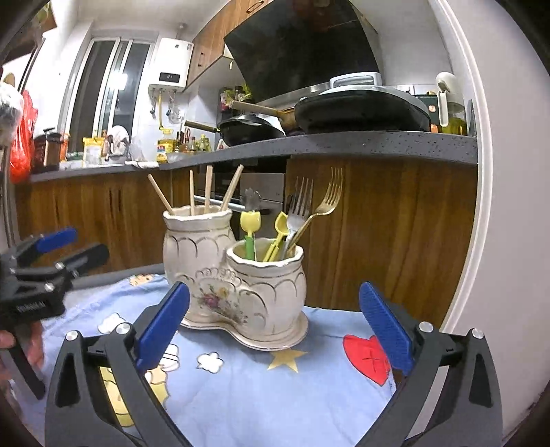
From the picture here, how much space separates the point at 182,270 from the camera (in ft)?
0.675

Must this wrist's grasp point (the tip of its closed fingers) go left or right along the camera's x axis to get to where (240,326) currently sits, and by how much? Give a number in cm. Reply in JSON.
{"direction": "left", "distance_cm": 3.6}

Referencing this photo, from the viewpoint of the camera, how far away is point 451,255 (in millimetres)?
253

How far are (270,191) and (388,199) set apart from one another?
319mm

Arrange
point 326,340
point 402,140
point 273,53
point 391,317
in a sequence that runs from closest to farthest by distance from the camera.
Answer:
point 391,317
point 326,340
point 402,140
point 273,53

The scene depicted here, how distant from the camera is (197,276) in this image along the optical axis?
206 millimetres

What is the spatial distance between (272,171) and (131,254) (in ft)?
3.774

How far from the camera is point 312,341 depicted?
229 millimetres

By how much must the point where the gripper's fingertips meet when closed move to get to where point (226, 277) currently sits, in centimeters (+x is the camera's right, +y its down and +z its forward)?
(-4.8, 1.6, 7.6)

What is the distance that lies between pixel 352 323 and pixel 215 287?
0.196m

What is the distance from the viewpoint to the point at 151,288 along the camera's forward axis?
304 mm

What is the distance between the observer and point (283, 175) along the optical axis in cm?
52.8

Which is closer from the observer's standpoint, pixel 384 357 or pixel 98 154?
pixel 384 357

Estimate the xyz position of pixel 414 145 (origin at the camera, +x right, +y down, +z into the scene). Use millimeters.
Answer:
(224, -126, 263)

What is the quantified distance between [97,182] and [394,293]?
1480 millimetres

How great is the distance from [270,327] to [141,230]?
4.377ft

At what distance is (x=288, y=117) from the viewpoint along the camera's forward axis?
28.03 inches

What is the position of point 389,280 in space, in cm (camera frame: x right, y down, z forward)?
(22.1, 10.4, 34.7)

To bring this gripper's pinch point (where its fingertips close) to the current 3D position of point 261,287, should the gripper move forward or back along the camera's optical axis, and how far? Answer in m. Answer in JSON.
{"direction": "forward", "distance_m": 0.059}

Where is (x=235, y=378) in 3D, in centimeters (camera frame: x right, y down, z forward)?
(-3.8, 15.6, 17.2)

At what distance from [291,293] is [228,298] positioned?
6.4 centimetres

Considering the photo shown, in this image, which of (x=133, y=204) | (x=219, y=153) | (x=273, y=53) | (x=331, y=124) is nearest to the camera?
(x=331, y=124)

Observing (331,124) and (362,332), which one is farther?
(331,124)

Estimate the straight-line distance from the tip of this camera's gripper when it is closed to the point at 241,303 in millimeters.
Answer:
81

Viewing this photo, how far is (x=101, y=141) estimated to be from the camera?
1214 mm

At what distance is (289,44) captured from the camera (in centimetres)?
81.6

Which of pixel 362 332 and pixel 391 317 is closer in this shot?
pixel 391 317
